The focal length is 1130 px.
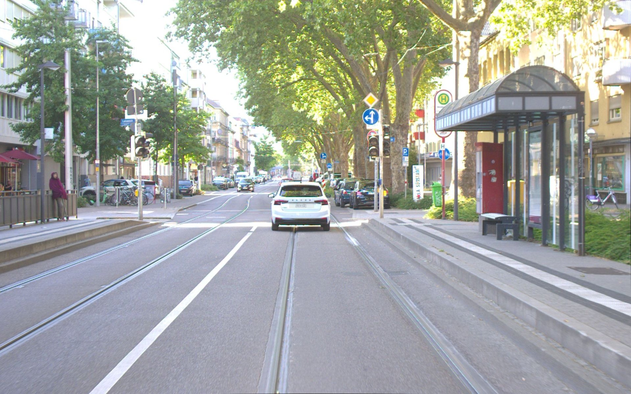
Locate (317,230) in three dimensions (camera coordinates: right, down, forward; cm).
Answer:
(11, 105, 3188)

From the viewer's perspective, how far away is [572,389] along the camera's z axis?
7.94 m

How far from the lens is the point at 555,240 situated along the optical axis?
20024mm

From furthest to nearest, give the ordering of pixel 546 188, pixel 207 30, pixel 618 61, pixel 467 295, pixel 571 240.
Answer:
pixel 207 30 → pixel 618 61 → pixel 546 188 → pixel 571 240 → pixel 467 295

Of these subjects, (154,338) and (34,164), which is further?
(34,164)

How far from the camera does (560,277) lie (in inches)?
535

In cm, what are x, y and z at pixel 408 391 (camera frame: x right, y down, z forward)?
(68, 142, 811)

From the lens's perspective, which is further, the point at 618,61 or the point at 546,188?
the point at 618,61

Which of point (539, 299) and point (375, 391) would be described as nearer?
point (375, 391)

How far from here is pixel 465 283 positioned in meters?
14.6

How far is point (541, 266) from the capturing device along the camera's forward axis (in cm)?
1535

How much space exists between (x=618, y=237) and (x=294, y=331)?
830 centimetres

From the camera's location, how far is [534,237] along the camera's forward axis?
22.5 metres

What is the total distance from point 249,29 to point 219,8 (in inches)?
214

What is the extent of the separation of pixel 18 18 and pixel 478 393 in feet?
194

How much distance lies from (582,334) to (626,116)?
166 feet

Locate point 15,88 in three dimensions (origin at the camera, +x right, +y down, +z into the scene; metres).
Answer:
(-16.34, -5.72, 61.75)

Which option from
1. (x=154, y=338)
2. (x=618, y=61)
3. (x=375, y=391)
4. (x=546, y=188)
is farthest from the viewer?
(x=618, y=61)

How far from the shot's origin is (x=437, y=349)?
999cm

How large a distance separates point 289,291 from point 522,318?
4.83 metres

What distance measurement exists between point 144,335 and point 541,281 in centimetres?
481

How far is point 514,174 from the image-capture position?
2403 cm

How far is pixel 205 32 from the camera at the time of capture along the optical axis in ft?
190
